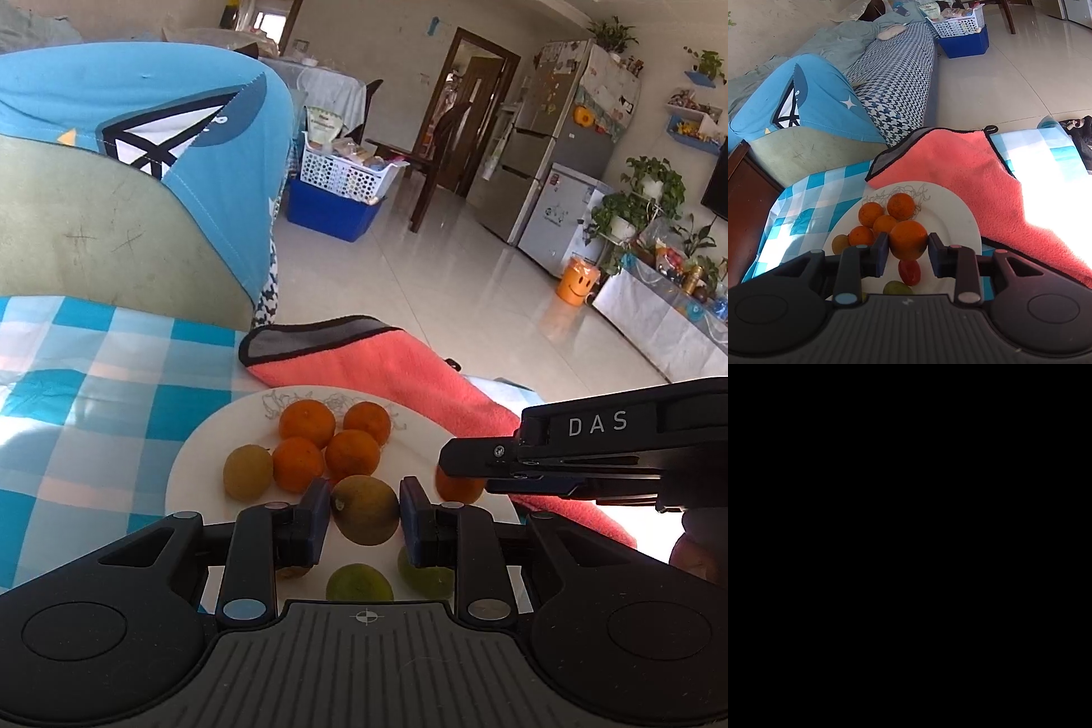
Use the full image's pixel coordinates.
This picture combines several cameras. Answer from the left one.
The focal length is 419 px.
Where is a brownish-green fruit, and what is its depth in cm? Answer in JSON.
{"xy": [365, 508], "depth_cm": 13.4}
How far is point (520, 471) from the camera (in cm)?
15.1
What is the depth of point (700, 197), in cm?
170.0
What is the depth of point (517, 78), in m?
3.499
